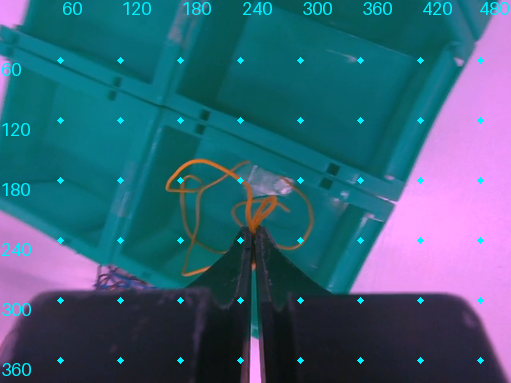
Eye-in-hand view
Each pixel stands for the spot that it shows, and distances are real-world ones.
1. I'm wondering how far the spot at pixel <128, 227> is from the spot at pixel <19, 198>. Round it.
approx. 10 cm
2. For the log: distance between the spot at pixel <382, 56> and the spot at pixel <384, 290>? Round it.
approx. 20 cm
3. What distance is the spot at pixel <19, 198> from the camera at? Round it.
approx. 24 cm
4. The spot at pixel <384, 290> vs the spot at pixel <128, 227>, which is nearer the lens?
the spot at pixel <128, 227>
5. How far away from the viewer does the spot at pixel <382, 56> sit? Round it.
approx. 25 cm
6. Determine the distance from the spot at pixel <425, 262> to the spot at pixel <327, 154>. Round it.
approx. 12 cm
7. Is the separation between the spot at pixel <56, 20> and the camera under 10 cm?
no
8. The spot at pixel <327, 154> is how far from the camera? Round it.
approx. 26 cm
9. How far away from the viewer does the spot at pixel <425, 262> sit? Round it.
approx. 26 cm
